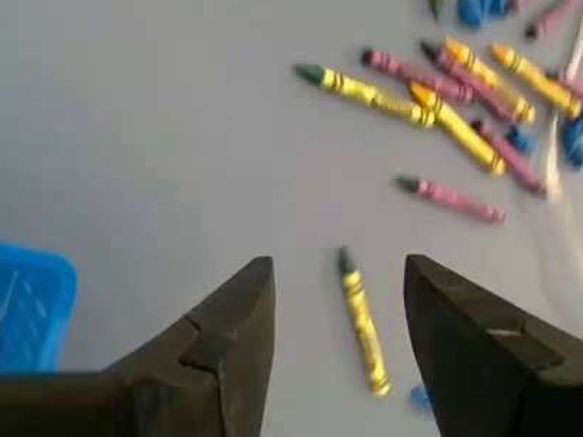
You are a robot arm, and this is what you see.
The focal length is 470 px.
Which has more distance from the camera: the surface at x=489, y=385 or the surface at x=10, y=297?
surface at x=10, y=297
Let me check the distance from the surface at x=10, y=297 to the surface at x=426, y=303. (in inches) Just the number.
6.1
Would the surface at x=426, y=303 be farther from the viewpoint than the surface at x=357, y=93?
no
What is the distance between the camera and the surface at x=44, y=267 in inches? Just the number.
5.2
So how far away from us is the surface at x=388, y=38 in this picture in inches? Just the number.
9.9
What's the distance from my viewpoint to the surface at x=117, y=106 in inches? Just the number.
7.4
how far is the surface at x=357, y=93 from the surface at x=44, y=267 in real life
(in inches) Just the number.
6.6
